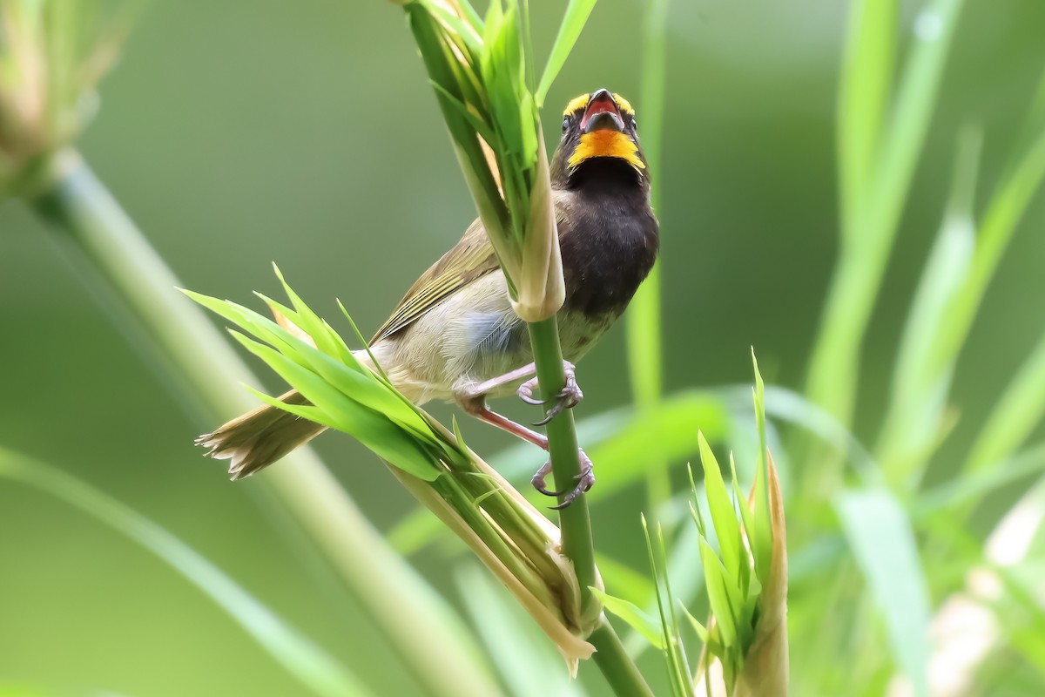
Prompt: what is distance between the bamboo-like stem at <564, 456> and the out-of-focus leaf at <929, 324>
Use inches. Digits only.
Response: 7.7

Prompt: Guess how far the out-of-focus leaf at <929, 324> is from the lens. Use inches. Digits only.
Response: 16.8

